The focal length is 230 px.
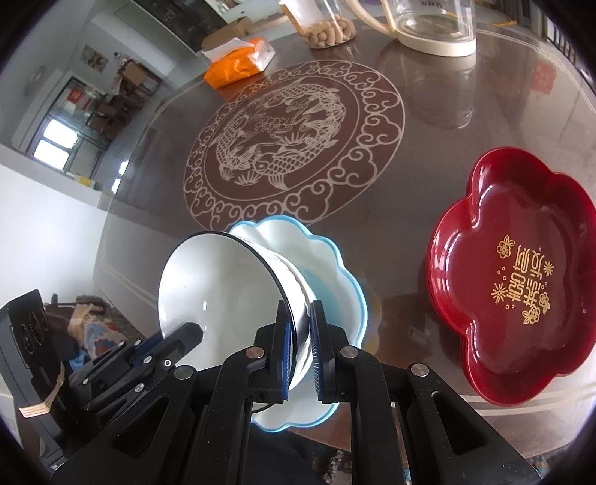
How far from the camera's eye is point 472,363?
98 millimetres

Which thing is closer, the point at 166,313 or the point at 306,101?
the point at 166,313

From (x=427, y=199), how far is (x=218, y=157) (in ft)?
0.984

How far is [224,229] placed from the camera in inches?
11.07

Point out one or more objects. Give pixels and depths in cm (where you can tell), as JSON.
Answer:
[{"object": "blue-edged scalloped white plate", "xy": [331, 261], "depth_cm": 15.6}, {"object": "white bowl", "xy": [219, 294], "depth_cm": 15.7}, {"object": "red flower-shaped plate", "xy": [511, 272]}]

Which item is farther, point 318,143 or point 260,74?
point 260,74

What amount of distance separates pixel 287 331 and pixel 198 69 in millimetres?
3337

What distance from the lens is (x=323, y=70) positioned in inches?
11.61

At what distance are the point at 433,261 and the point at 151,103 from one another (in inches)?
169.41

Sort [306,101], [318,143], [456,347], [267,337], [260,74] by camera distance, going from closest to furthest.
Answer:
[267,337] → [456,347] → [318,143] → [306,101] → [260,74]

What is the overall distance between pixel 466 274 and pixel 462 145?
0.449ft

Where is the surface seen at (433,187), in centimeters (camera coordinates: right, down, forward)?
(12.6, -5.1, 18.4)

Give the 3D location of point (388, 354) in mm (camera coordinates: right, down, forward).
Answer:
(75, 92, 164)

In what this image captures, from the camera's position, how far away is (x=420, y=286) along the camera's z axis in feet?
0.554

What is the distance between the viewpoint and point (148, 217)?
39.7cm

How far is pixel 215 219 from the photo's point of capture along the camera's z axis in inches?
11.58

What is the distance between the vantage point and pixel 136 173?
51.5 centimetres

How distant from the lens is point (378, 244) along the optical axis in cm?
19.5
